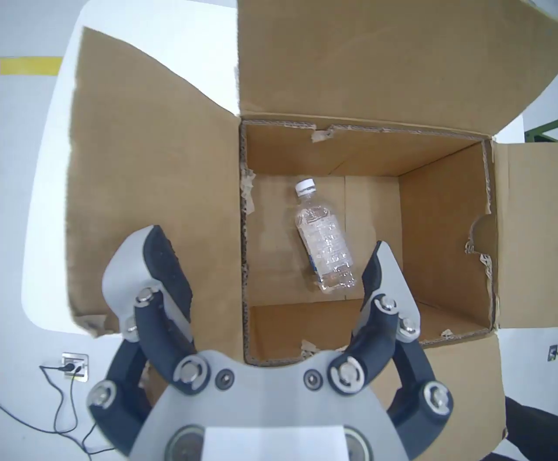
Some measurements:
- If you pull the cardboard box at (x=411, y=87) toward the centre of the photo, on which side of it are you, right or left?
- Left.
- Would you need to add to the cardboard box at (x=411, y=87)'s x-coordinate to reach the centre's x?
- No.
